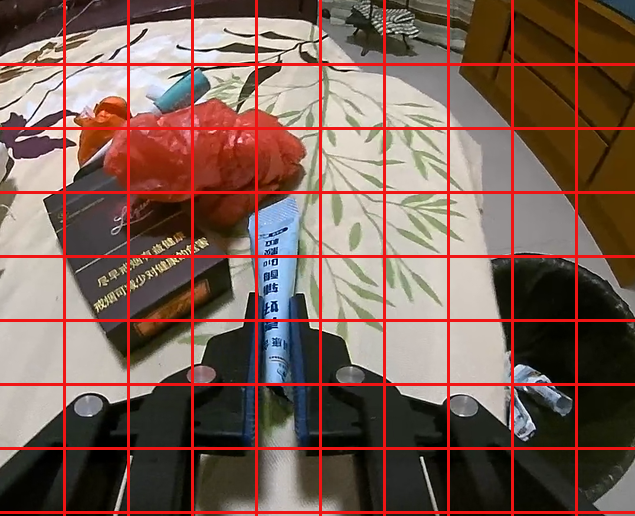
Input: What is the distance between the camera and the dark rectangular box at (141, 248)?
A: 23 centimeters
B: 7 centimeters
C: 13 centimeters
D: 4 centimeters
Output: C: 13 centimeters
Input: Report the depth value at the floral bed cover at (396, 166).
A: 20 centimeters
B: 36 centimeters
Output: A: 20 centimeters
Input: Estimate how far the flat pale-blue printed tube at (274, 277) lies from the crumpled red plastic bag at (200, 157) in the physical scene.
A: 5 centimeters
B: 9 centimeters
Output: A: 5 centimeters
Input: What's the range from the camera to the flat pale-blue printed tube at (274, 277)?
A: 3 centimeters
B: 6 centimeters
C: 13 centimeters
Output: C: 13 centimeters
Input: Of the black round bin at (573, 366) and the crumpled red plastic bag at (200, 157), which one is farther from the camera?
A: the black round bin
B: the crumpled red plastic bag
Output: A: the black round bin
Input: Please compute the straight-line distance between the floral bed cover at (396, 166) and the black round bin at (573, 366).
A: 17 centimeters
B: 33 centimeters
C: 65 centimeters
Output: B: 33 centimeters
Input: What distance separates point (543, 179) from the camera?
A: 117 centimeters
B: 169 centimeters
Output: A: 117 centimeters
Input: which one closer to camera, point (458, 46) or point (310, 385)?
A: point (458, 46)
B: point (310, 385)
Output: B: point (310, 385)
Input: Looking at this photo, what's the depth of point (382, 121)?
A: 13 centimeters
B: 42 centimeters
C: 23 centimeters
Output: C: 23 centimeters
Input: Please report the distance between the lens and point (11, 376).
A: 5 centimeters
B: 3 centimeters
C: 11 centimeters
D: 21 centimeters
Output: C: 11 centimeters
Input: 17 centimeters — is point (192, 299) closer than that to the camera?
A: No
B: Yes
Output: B: Yes
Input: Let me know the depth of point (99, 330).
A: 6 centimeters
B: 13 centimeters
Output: B: 13 centimeters
